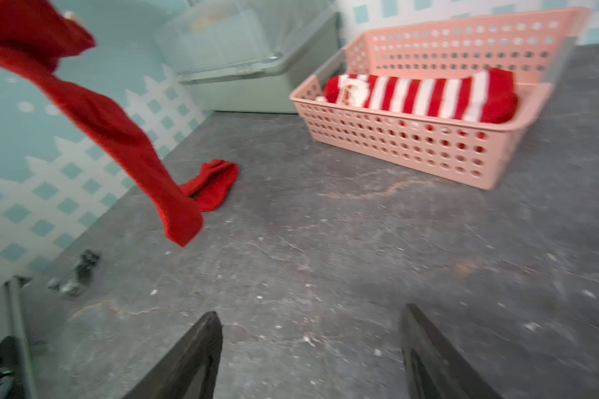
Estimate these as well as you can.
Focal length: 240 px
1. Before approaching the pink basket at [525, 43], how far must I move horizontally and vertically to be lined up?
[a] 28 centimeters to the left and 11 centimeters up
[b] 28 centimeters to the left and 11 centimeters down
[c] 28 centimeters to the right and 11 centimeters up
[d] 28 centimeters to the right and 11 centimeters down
[c] 28 centimeters to the right and 11 centimeters up
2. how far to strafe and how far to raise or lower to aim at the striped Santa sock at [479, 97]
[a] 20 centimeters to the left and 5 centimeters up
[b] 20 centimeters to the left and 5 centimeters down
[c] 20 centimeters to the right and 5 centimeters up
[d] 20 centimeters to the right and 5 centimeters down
[c] 20 centimeters to the right and 5 centimeters up
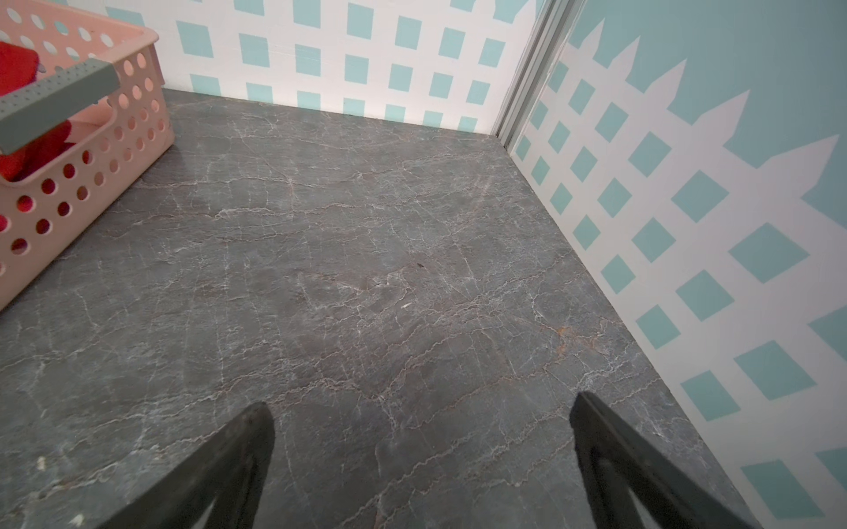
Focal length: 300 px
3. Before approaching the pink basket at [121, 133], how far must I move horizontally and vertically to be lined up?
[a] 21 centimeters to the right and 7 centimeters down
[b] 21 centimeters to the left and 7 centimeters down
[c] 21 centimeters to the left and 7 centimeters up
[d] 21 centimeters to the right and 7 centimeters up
[c] 21 centimeters to the left and 7 centimeters up
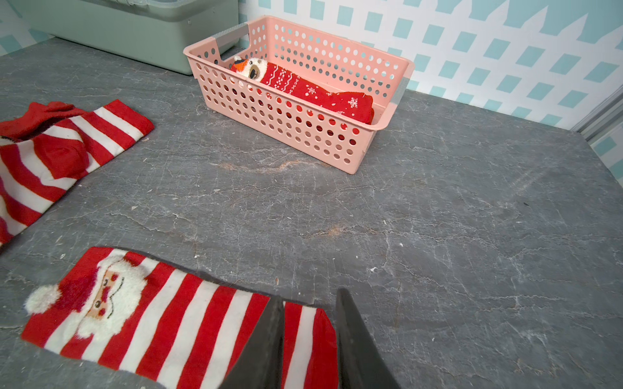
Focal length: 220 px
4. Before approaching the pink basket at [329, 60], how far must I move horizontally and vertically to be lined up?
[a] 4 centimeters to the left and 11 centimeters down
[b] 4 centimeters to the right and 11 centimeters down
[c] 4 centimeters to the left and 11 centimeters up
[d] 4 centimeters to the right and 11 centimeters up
[d] 4 centimeters to the right and 11 centimeters up
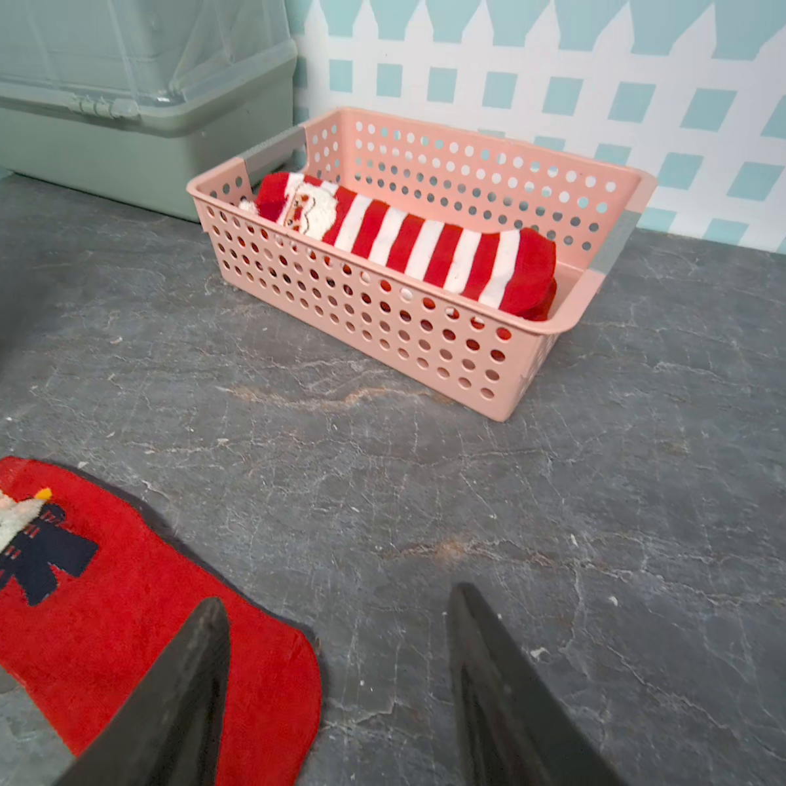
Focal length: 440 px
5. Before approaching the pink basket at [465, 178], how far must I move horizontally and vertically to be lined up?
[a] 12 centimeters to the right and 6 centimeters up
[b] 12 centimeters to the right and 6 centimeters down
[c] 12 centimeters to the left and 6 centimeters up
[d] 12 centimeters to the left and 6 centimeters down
[a] 12 centimeters to the right and 6 centimeters up
